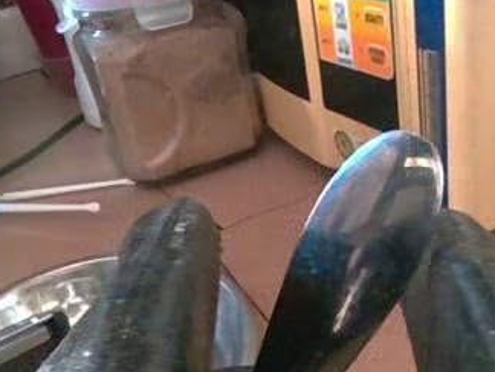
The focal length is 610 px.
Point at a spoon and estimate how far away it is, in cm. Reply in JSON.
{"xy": [364, 242], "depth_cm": 8.0}
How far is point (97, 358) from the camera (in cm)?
6.2
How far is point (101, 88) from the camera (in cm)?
43.6
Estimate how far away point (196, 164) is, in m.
0.465
